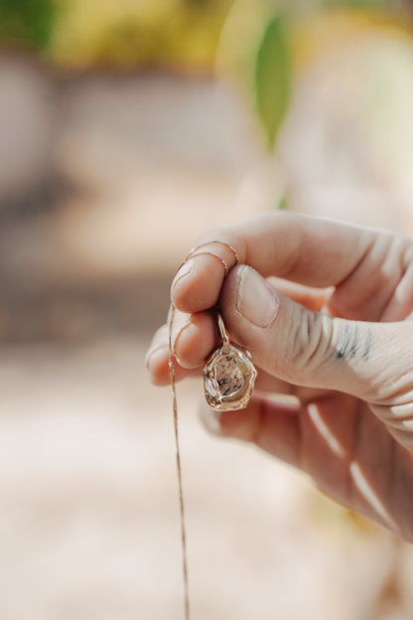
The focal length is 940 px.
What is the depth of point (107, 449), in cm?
71.8
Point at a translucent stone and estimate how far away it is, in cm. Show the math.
Location: (228, 376)
Opposite edges: (224, 356), (231, 392)
Apparent span = sqrt((231 - 224)^2 + (392 - 356)^2) = 37 px
Actual span: about 1.0 cm
Distance = focal length * actual span / apparent span = 940 * 1.0 / 37 = 25.4 cm
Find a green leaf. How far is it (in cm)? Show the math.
Location: (273, 77)
Opposite edges: (270, 150), (275, 15)
Apparent span = sqrt((275 - 270)^2 + (150 - 15)^2) = 135 px
Actual span: about 7.8 cm
Distance = focal length * actual span / apparent span = 940 * 7.8 / 135 = 54.3 cm
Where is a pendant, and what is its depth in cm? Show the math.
Location: (228, 375)
Opposite edges: (218, 312), (229, 409)
Apparent span = sqrt((229 - 218)^2 + (409 - 312)^2) = 98 px
Actual span: about 2.7 cm
Distance = focal length * actual span / apparent span = 940 * 2.7 / 98 = 25.9 cm
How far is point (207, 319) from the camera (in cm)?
27.0
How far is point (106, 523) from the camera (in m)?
0.628
